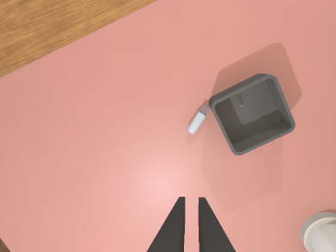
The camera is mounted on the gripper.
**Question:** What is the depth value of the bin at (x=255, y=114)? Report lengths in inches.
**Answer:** Roughly 17.2 in from the viewpoint.

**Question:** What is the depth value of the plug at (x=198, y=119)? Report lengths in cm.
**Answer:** Around 43.6 cm.

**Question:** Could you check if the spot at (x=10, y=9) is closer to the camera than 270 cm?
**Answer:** Yes.

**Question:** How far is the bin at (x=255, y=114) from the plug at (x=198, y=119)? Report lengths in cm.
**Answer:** 10.1 cm

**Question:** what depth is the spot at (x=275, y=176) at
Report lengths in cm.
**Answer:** 46.5 cm or so.

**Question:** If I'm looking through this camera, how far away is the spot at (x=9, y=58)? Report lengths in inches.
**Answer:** The camera is 48.8 in from the spot at (x=9, y=58).

